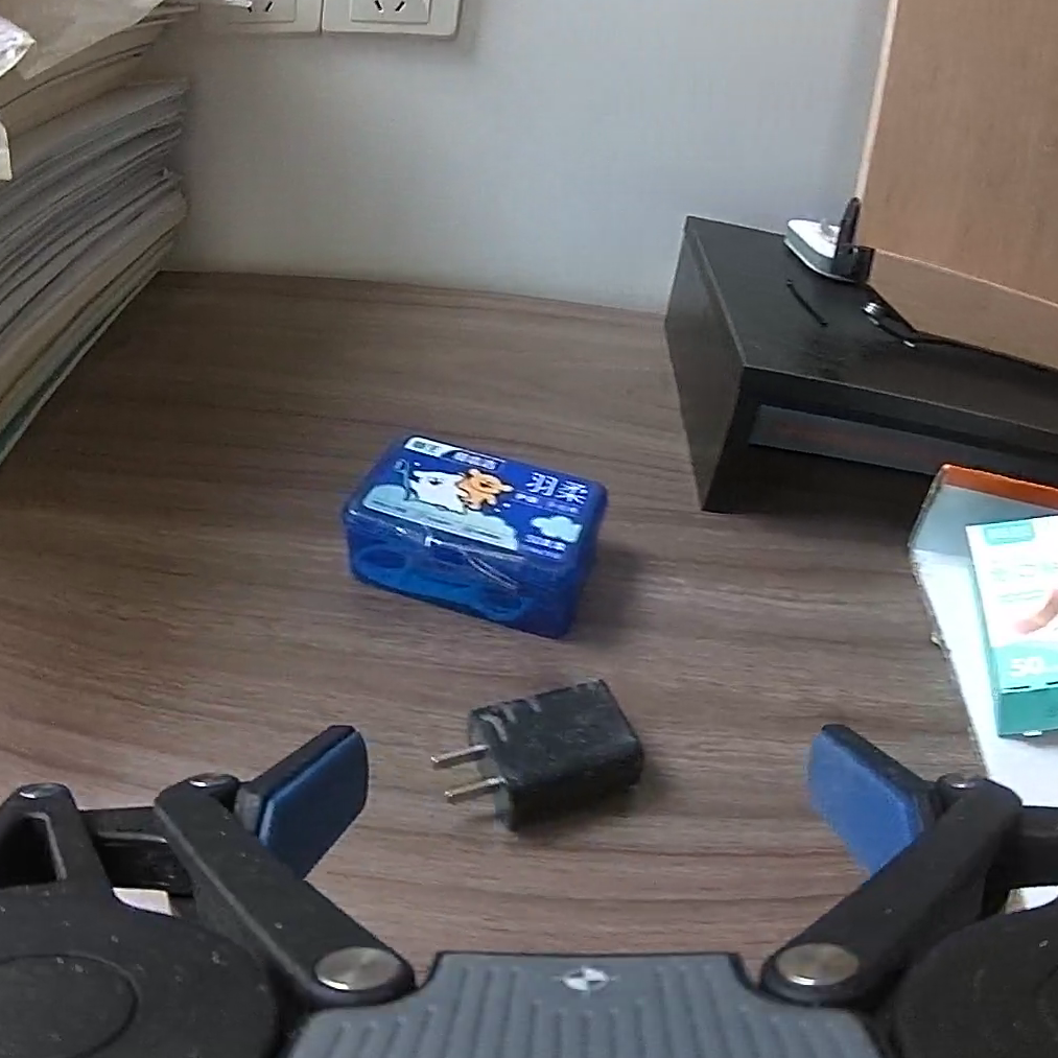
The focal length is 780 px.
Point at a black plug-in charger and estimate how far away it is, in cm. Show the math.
Position in the image: (555, 751)
Opposite edges: (520, 698), (558, 816)
Span in the image = sqrt((558 - 520)^2 + (816 - 698)^2) = 124 px
Real span: about 3.8 cm
Distance from the camera = focal length * real span / span in the image = 780 * 3.8 / 124 = 23.9 cm
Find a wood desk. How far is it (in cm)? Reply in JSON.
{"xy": [175, 575], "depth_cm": 27.0}
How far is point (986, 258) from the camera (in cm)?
33.9
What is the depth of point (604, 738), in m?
0.228
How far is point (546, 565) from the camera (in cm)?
26.2
